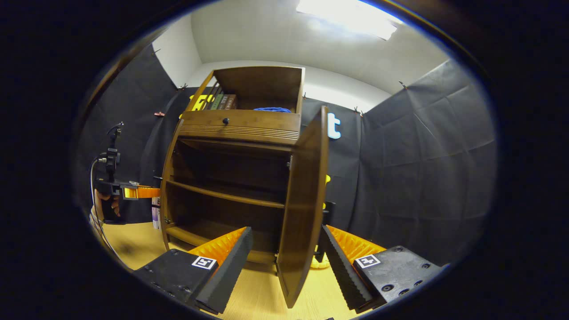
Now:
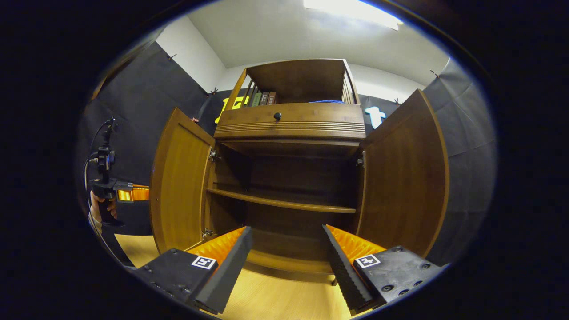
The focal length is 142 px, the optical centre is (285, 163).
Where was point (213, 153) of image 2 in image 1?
[173, 148]
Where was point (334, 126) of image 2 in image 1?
[271, 133]
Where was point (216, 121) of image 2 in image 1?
[180, 116]
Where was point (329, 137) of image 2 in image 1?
[266, 142]
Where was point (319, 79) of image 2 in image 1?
[277, 85]
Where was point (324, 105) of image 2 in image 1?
[266, 113]
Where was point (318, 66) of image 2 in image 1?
[278, 73]
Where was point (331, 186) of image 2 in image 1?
[275, 184]
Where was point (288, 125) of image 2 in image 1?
[233, 129]
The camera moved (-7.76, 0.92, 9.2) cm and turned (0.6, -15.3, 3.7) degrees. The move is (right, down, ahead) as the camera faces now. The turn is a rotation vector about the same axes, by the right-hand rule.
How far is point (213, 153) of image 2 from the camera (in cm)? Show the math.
Same point in image 1: (173, 148)
Lens distortion: too large to triangulate
Depth by eye ≈ 52.6 cm
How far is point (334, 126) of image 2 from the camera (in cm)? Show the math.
Same point in image 1: (271, 133)
Lens distortion: too large to triangulate
Depth by eye ≈ 42.0 cm
